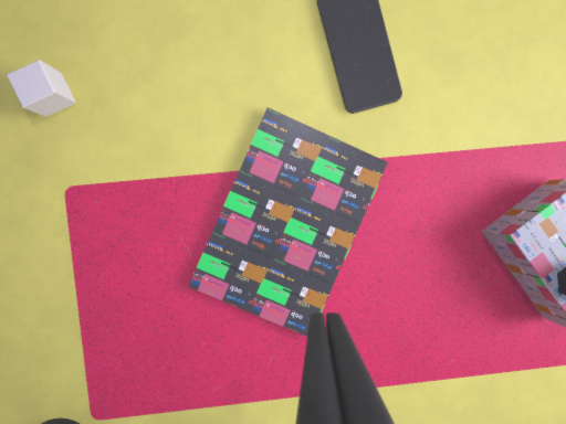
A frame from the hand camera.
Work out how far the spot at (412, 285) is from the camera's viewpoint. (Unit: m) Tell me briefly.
Roughly 0.409 m from the viewpoint.

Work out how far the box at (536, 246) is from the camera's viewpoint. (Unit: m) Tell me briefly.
Roughly 0.363 m from the viewpoint.

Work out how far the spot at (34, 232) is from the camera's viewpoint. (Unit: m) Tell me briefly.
Roughly 0.389 m from the viewpoint.

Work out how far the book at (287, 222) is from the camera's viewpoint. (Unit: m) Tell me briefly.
Roughly 0.390 m from the viewpoint.

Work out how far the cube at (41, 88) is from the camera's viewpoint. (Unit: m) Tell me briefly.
Roughly 0.346 m from the viewpoint.

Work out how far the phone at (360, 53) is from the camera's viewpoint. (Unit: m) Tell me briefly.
Roughly 0.390 m from the viewpoint.

